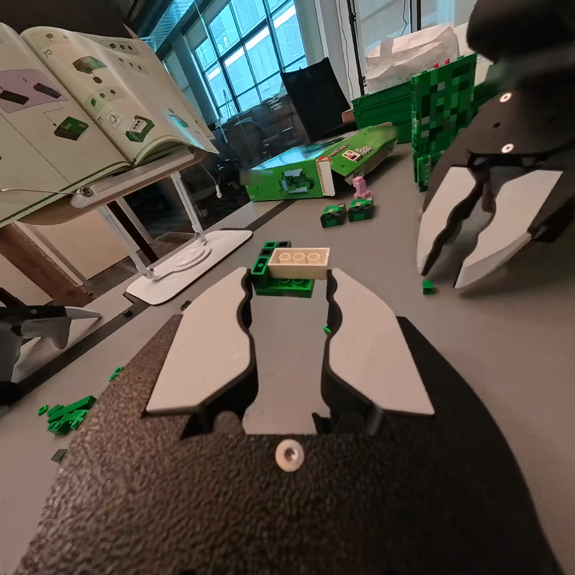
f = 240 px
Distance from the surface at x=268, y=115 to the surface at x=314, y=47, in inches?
roughly 42.8 in
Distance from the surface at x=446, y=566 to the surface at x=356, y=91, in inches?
roughly 189.8 in
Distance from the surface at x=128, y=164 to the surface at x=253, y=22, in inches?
roughly 222.5 in
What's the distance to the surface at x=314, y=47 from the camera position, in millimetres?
roughly 3503 mm
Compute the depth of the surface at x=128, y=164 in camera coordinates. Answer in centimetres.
roughly 33.3 cm
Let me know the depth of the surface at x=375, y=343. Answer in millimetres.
roughly 81 mm
